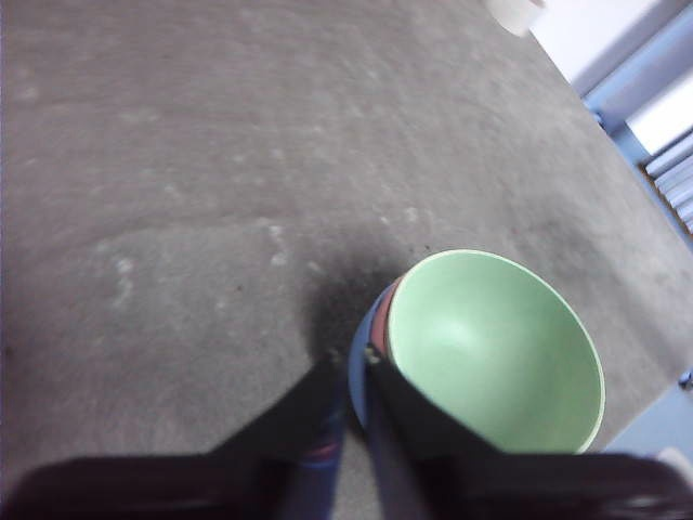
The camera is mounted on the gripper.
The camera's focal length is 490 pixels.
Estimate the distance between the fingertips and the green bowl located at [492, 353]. Roughly 29.0 centimeters.
